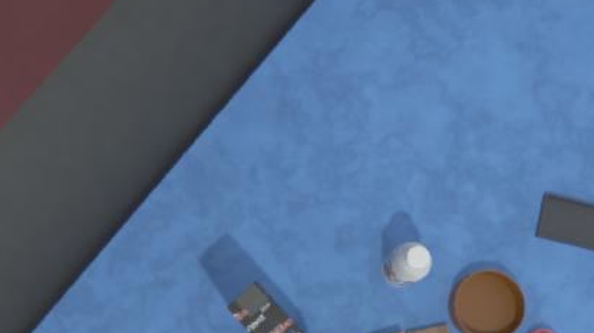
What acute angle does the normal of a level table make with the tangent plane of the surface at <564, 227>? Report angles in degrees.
90
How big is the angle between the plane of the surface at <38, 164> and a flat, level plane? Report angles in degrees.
90
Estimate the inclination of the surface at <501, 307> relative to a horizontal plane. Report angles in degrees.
0
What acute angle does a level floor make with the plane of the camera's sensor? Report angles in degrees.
13
